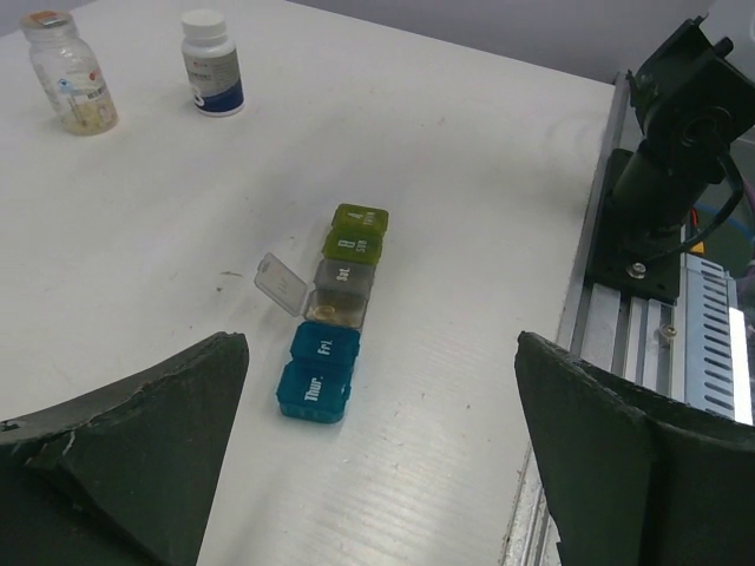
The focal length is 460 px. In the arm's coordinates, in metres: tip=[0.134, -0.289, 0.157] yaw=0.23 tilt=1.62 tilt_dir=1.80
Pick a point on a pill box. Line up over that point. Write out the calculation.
Pill box: pixel (313, 389)
Spot straight below the gripper: (360, 490)
Gap right in the picture ≈ -0.029 m
Gap up in the picture ≈ 0.046 m
Picture right, in the arm's axes = (cos(yaw), sin(yaw)) = (cos(0.23), sin(0.23)) = (0.974, 0.228)
Picture up, in the arm's axes = (-sin(yaw), cos(yaw)) = (-0.228, 0.974)
Move = gap right · picture right + gap up · picture up = -0.029 · (0.974, 0.228) + 0.046 · (-0.228, 0.974) = (-0.039, 0.038) m
Goal = tip + move = (0.134, -0.289) + (-0.039, 0.038) = (0.095, -0.251) m
Distance to move = √((-0.039)² + 0.038²) = 0.054 m
Lined up already (within 0.02 m)? 0.054 ≥ 0.02, so no
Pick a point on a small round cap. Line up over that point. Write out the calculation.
Small round cap: pixel (203, 24)
Spot straight below the gripper: (360, 490)
Gap right in the picture ≈ -0.161 m
Gap up in the picture ≈ 0.365 m
Picture right, in the arm's axes = (cos(yaw), sin(yaw)) = (cos(0.23), sin(0.23)) = (0.974, 0.228)
Picture up, in the arm's axes = (-sin(yaw), cos(yaw)) = (-0.228, 0.974)
Move = gap right · picture right + gap up · picture up = -0.161 · (0.974, 0.228) + 0.365 · (-0.228, 0.974) = (-0.240, 0.319) m
Goal = tip + move = (0.134, -0.289) + (-0.240, 0.319) = (-0.106, 0.030) m
Distance to move = √((-0.240)² + 0.319²) = 0.399 m
Lined up already (within 0.02 m)? 0.399 ≥ 0.02, so no
